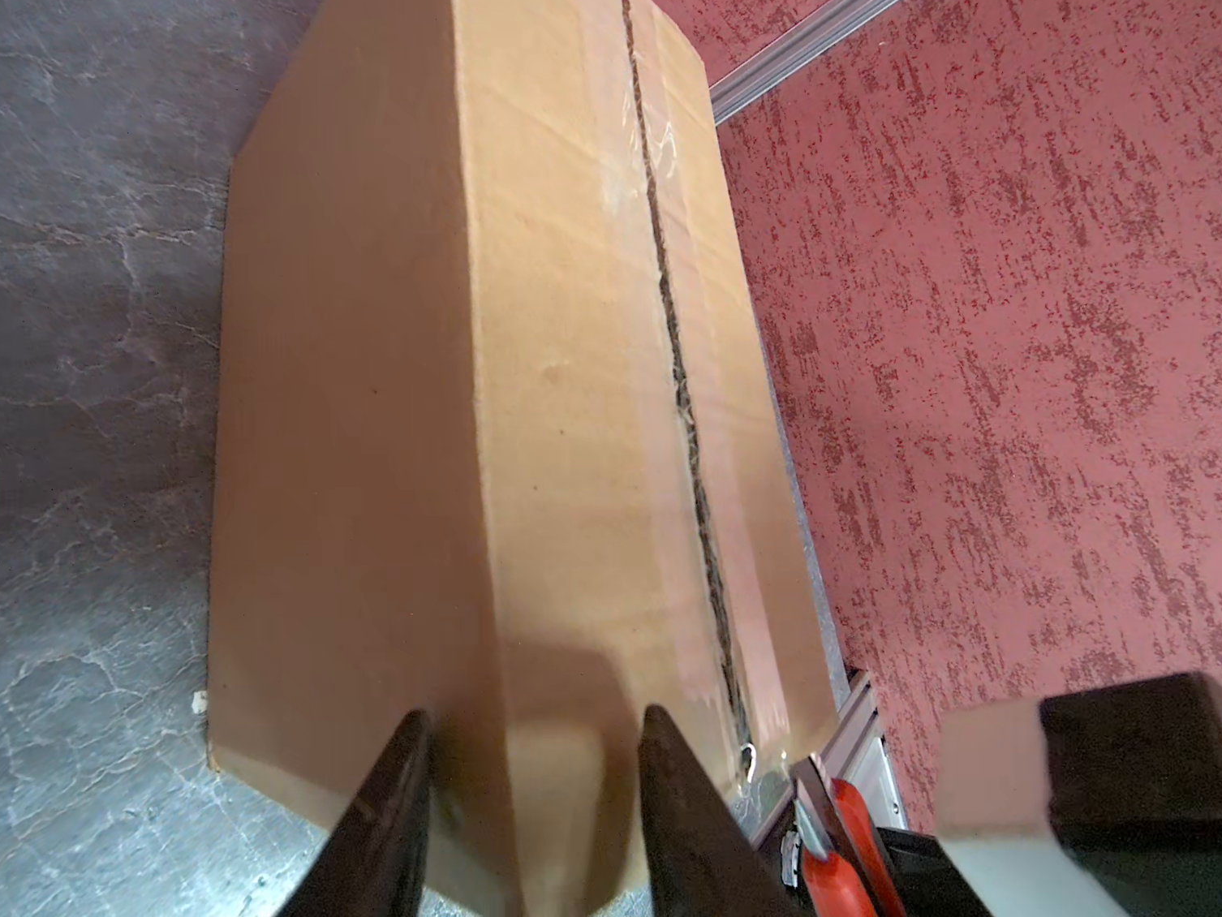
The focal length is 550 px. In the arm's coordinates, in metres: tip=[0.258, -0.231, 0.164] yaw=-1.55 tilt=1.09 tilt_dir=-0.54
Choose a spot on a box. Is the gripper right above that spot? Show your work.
Box: pixel (507, 540)
Where the gripper would land: (532, 743)
Offset right in the picture ≈ -0.013 m
Offset up in the picture ≈ 0.030 m
Picture right, in the arm's axes = (cos(yaw), sin(yaw)) = (cos(-1.55), sin(-1.55)) = (0.021, -1.000)
Picture up, in the arm's axes = (-sin(yaw), cos(yaw)) = (1.000, 0.021)
Move = offset right × picture right + offset up × picture up = -0.013 × (0.021, -1.000) + 0.030 × (1.000, 0.021) = (0.030, 0.014) m
New position = tip + move = (0.258, -0.231) + (0.030, 0.014) = (0.288, -0.217) m
Length of the move = √(0.030² + 0.014²) = 0.033 m
Lined up (within 0.02 m)? 0.033 ≥ 0.02, so no
